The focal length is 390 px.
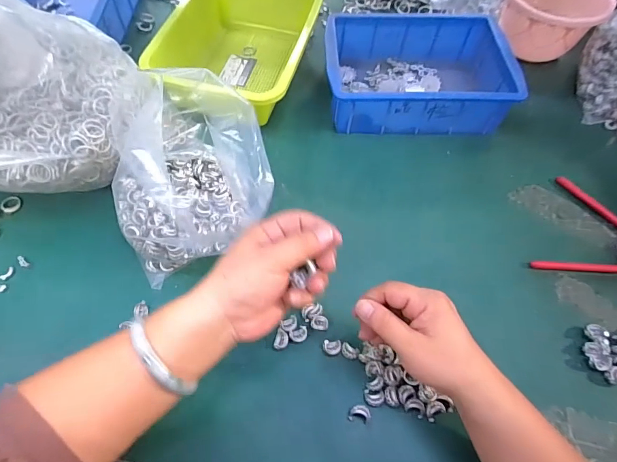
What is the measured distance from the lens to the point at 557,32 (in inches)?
22.13

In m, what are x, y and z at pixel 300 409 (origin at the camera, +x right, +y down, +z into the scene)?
(-0.008, 0.167, 0.366)

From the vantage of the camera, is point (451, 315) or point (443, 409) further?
point (443, 409)

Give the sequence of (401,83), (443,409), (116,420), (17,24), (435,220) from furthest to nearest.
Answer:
(401,83), (435,220), (443,409), (17,24), (116,420)

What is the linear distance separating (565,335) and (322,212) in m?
0.286

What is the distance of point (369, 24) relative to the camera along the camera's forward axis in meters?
0.576

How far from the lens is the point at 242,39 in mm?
640

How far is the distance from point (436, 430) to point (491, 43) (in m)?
0.506

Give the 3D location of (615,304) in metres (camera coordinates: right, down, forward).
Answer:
(0.322, 0.078, 0.432)

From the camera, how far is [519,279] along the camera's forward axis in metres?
0.454

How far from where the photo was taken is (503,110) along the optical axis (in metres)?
0.507

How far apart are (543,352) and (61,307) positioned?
0.505m

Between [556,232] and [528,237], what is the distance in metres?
0.035

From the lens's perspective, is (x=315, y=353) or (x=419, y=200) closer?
(x=315, y=353)

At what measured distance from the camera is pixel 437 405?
0.367 metres

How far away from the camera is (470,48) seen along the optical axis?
1.953ft

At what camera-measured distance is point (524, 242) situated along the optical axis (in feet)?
1.552

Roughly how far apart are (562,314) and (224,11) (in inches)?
24.60

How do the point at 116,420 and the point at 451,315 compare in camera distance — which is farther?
the point at 451,315

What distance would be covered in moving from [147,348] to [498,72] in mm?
542

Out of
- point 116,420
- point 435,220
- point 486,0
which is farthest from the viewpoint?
point 486,0

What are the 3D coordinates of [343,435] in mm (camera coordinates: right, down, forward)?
(32, 186, 358)

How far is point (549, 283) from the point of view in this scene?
0.448 m
